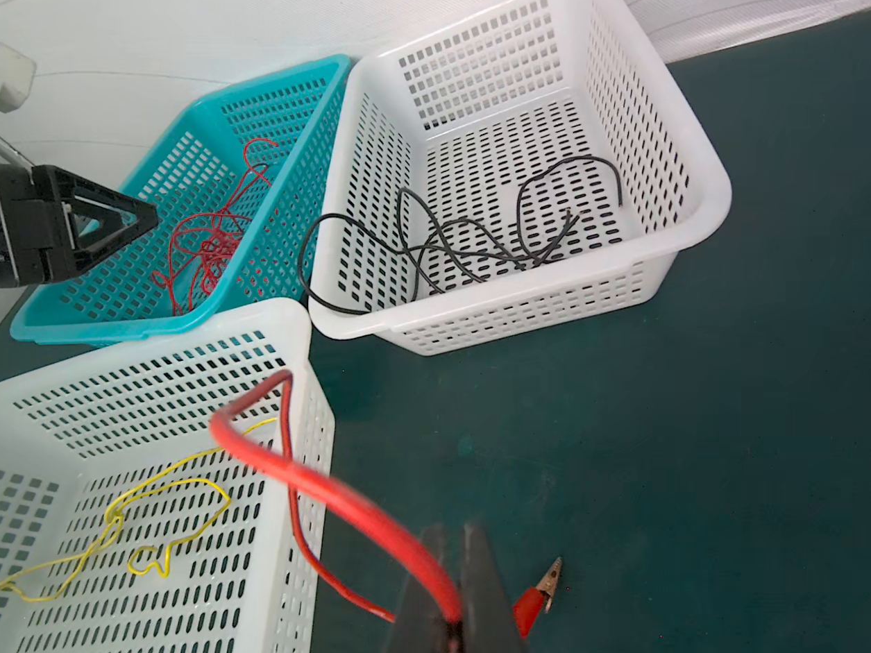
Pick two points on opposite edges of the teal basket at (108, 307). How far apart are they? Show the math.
True size ≈ 31.8 cm
Opposite edges: (129, 340), (347, 74)
Apparent size = √((347 − 129)² + (340 − 74)²) = 344 px
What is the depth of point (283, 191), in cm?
41.2
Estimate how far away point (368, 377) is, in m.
0.395
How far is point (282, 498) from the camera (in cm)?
23.5
